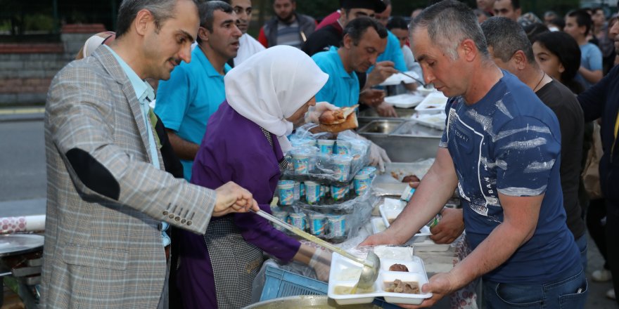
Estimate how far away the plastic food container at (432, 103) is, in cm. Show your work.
Opposite edges: (414, 108), (445, 108)
True size ≈ 29.2 cm
Size in the image = 445 - 414 = 31 px
Focal length ≈ 610 px
Depth = focal length · true size / size in the image = 610 · 29.2 / 31 = 574.6 cm
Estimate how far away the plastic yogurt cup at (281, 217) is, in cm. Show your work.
Opposite edges: (279, 210), (279, 230)
True size ≈ 9.8 cm
Size in the image = 230 - 210 = 20 px
Depth = focal length · true size / size in the image = 610 · 9.8 / 20 = 298.9 cm
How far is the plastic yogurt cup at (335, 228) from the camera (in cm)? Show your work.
Opposite edges: (337, 215), (337, 238)
True size ≈ 11.1 cm
Size in the image = 238 - 215 = 23 px
Depth = focal length · true size / size in the image = 610 · 11.1 / 23 = 294.4 cm
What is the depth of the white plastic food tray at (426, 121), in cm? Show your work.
Opposite edges: (411, 118), (446, 118)
True size ≈ 29.5 cm
Size in the image = 446 - 411 = 35 px
Depth = focal length · true size / size in the image = 610 · 29.5 / 35 = 514.1 cm
